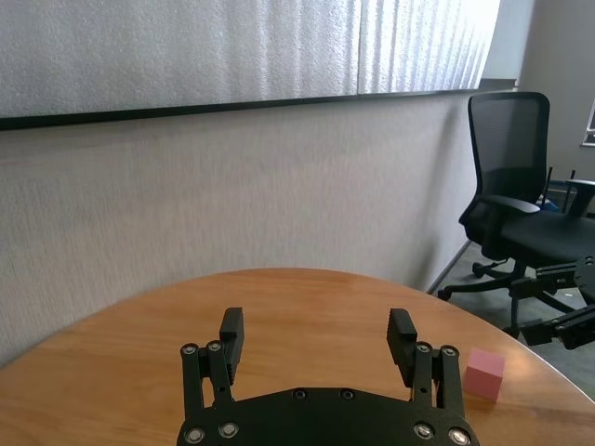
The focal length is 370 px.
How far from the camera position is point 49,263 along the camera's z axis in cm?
41.6

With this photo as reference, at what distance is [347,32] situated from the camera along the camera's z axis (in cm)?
73.9

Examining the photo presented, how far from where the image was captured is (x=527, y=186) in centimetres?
161.9

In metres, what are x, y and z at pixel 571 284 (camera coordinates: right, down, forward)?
(0.251, 0.052, 0.326)

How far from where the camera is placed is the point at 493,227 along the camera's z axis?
1.458m

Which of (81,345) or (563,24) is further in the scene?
(563,24)

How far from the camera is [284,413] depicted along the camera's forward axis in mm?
102

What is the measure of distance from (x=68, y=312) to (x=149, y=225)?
0.479ft

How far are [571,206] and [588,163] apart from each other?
121.9 centimetres

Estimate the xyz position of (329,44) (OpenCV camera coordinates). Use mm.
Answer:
(70, -352, 700)

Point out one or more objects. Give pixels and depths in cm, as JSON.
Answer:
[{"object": "black office chair", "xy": [512, 186], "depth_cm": 158.5}]

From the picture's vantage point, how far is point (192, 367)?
135 mm

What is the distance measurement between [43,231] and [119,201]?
9.3 cm

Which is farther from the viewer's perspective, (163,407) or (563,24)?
(563,24)

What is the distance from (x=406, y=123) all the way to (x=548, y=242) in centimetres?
77.0

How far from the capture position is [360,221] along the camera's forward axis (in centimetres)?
104.3

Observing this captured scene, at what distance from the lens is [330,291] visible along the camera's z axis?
0.515 meters

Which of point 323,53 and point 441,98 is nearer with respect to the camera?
point 323,53
